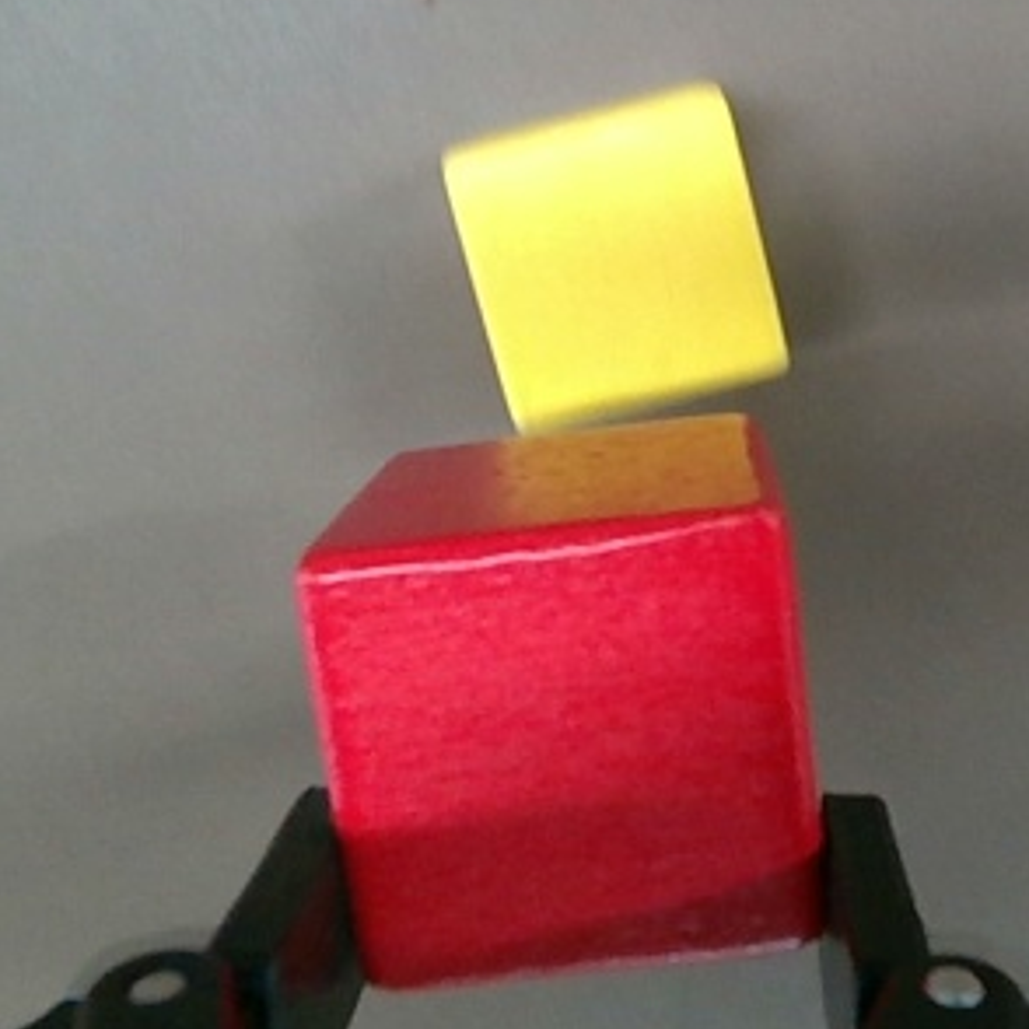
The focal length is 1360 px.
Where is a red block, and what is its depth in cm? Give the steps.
Position in the image: (551, 617)
Edge pixels: (322, 731), (802, 674)
Size in the image = sqrt((802 - 322)^2 + (731 - 674)^2) = 483 px
Real size ≈ 5.0 cm
Depth = focal length * real size / size in the image = 1360 * 5.0 / 483 = 14.1 cm
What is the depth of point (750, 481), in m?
0.148
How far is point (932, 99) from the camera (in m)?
0.273
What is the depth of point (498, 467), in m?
0.170
